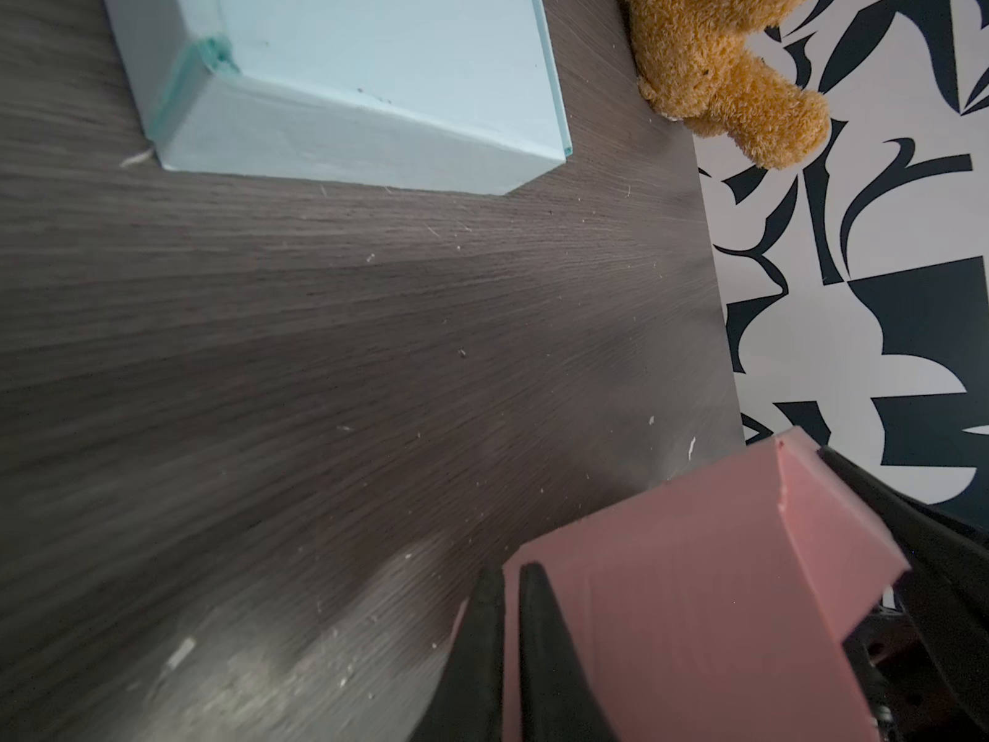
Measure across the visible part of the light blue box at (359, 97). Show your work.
Real span ≈ 15.3 cm
Edges: (133, 97), (560, 97)
Span in the image = 560 − 133 = 427 px
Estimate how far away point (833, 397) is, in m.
0.64
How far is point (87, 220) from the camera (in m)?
0.09
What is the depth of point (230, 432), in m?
0.11
